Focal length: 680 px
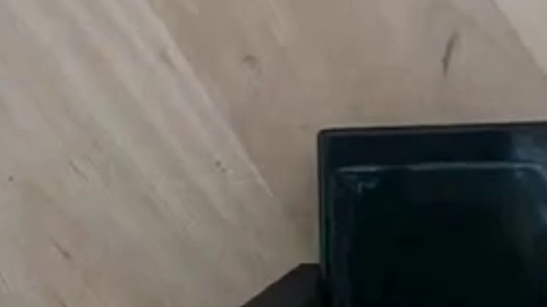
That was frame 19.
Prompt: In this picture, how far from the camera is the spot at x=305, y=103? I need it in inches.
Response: The camera is 4.4 in from the spot at x=305, y=103.

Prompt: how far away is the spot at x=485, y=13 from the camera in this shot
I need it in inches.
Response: Looks like 4.3 in.

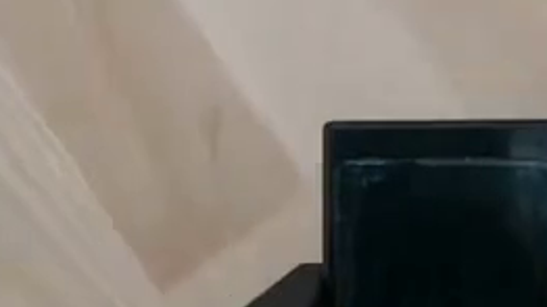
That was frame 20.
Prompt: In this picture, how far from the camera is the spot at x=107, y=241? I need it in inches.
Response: I'd say 7.4 in.

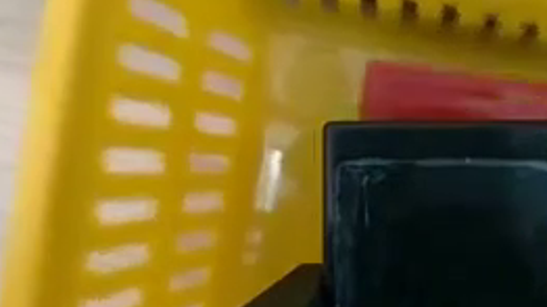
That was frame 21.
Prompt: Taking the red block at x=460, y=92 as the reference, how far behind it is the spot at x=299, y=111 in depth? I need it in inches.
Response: Depth difference is 1.0 in.

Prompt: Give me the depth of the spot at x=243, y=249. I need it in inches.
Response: Looks like 5.3 in.

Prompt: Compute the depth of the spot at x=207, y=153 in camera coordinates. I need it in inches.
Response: Its depth is about 4.8 in.

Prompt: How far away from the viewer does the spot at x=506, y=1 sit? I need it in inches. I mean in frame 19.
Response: It's about 4.3 in away.

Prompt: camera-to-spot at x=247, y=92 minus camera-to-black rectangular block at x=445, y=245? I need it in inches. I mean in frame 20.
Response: The spot at x=247, y=92 is 3.7 in farther back.

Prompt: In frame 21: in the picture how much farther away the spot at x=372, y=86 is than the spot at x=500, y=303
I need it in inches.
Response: It's 0.9 in deeper.

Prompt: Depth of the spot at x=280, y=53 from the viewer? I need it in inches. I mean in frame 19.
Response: Maybe 4.5 in.

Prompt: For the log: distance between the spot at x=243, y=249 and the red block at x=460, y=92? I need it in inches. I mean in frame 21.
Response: Looks like 2.1 in.

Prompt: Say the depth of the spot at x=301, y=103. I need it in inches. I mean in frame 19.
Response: It's roughly 4.4 in from the lens.

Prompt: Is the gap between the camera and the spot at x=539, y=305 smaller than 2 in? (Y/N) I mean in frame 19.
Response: N

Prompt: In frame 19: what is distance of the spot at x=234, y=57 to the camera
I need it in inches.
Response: Estimated at 4.5 in.

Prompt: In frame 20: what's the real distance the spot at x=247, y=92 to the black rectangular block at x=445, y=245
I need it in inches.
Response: roughly 4.0 in

